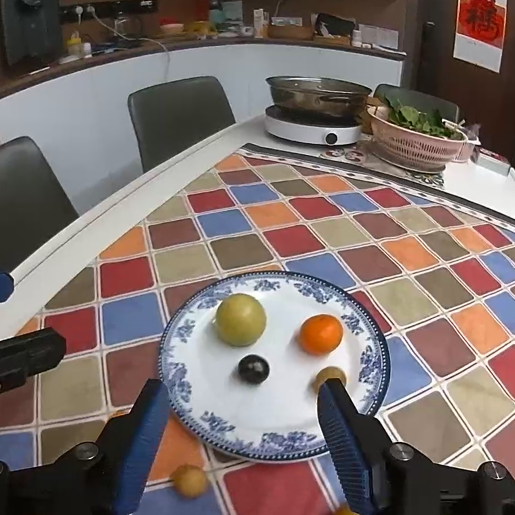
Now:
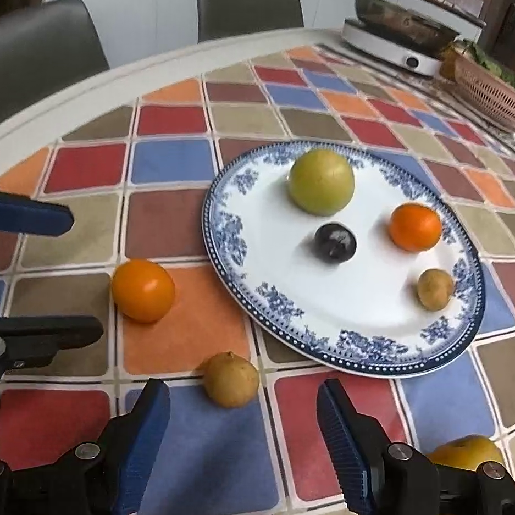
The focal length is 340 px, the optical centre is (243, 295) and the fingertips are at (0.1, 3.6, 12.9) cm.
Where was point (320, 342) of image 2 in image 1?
[247, 446]
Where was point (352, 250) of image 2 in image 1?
[266, 372]
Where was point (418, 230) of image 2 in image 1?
[320, 338]
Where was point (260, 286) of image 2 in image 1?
[202, 414]
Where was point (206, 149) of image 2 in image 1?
[155, 302]
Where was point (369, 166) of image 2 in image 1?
[285, 284]
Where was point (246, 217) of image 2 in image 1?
[189, 362]
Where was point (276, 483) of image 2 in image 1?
out of view
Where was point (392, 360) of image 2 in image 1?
[302, 447]
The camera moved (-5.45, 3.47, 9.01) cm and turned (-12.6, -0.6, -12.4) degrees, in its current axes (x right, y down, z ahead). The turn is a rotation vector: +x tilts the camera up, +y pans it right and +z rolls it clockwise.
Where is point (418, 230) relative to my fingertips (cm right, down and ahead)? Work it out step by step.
Same point in image 1: (320, 338)
Lens distortion: too large to triangulate
Depth ~ 21.4 cm
Right of the camera ~ 12.4 cm
Down from the camera ~ -4.6 cm
Offset = (right, down, depth) - fingertips = (12.4, -4.6, 21.4) - (0.1, 3.6, 12.9) = (12.3, -8.2, 8.5) cm
If I closed now, would that point be between the fingertips? no
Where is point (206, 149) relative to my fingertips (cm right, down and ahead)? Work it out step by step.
Same point in image 1: (155, 302)
Lens distortion: too large to triangulate
Depth ~ 28.0 cm
Right of the camera ~ -3.2 cm
Down from the camera ~ -12.9 cm
Offset = (right, down, depth) - fingertips = (-3.2, -12.9, 28.0) - (0.1, 3.6, 12.9) = (-3.3, -16.5, 15.1) cm
If I closed now, would that point be between the fingertips? no
